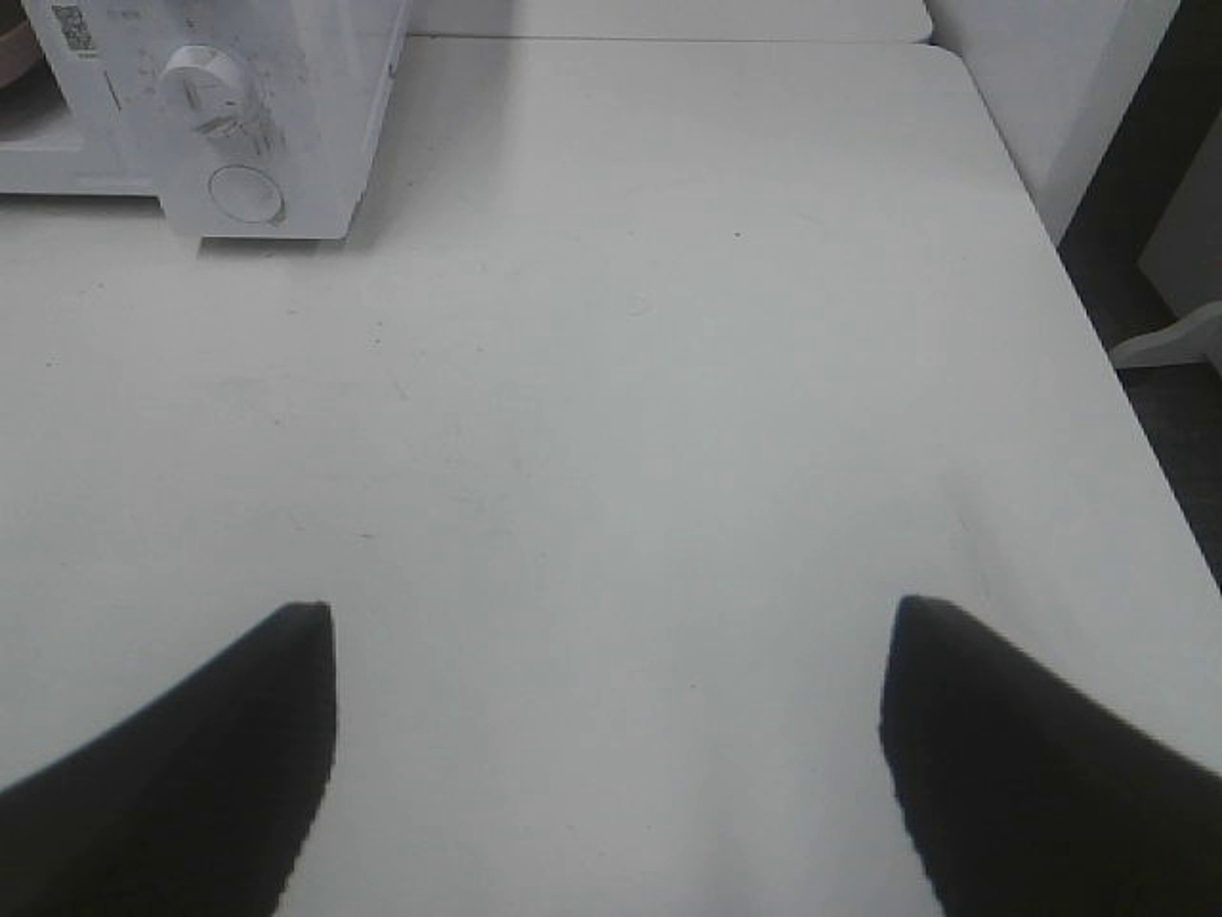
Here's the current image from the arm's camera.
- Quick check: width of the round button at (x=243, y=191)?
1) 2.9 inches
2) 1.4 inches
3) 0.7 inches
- 2) 1.4 inches
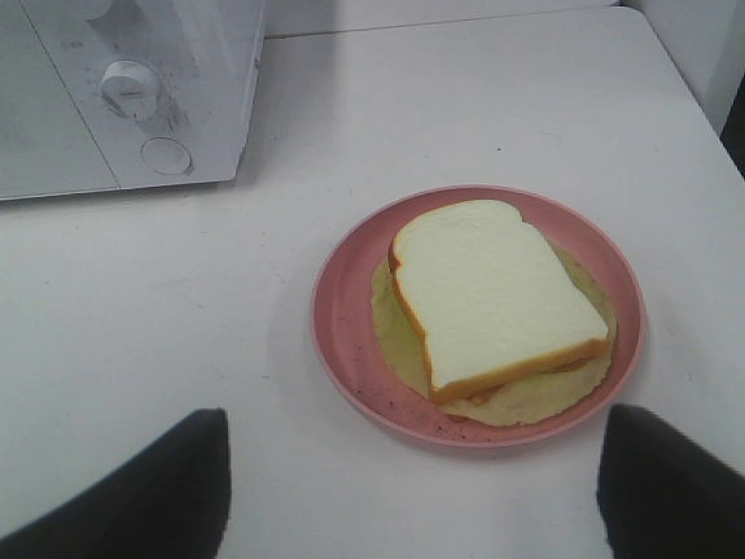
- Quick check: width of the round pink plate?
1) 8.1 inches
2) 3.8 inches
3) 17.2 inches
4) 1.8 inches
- 1) 8.1 inches
